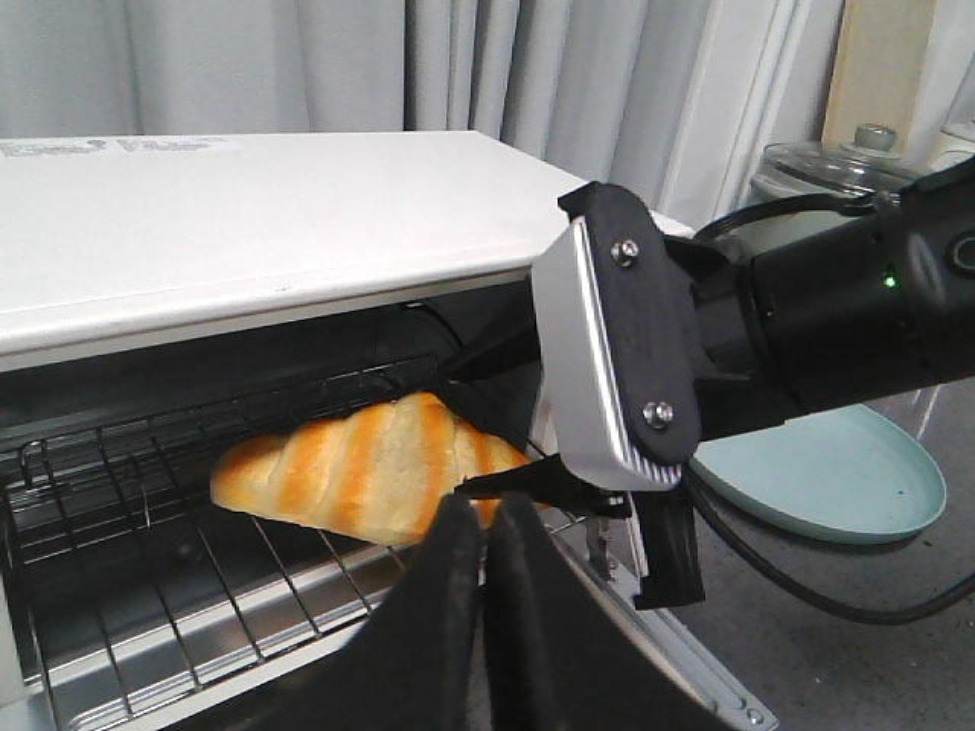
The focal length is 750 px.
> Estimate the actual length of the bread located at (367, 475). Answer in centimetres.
~12.3 cm
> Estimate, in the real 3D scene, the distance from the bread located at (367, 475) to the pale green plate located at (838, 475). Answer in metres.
~0.381 m
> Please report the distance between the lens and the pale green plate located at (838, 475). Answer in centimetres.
~55.3 cm
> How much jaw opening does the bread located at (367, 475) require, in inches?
~2.4 in
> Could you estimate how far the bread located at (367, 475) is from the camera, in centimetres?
~33.4 cm
